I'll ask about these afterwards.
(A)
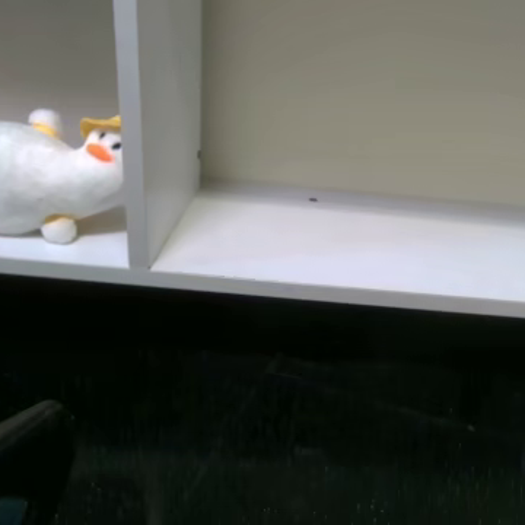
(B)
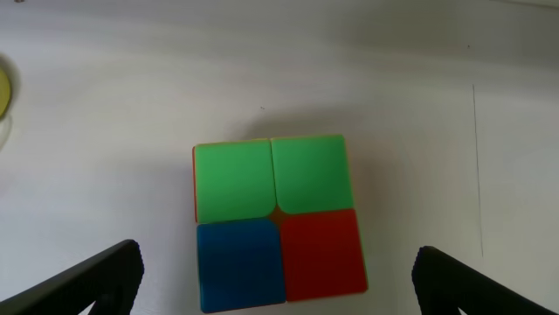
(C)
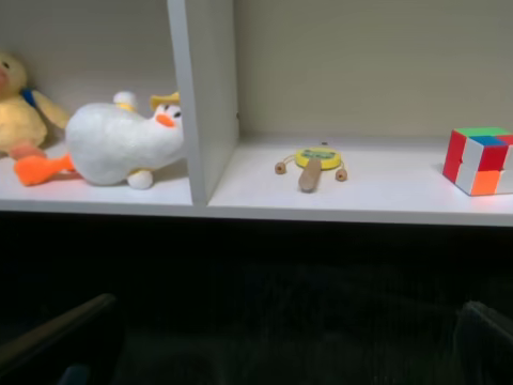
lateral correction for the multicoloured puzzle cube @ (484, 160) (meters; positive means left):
-0.168
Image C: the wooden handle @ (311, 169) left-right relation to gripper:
right
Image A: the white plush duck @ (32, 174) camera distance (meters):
0.300
